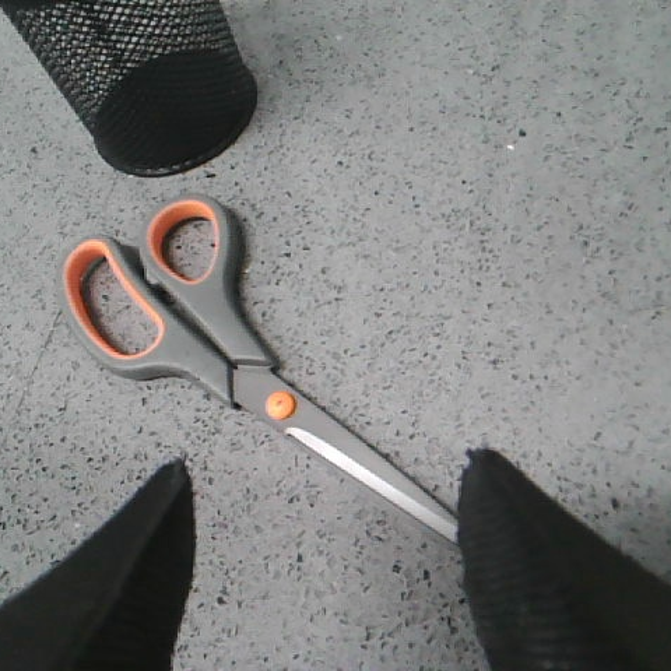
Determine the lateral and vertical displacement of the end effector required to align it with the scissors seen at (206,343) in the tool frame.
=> Left by 1.8 in, down by 1.1 in.
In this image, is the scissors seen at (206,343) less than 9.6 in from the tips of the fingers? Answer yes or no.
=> Yes.
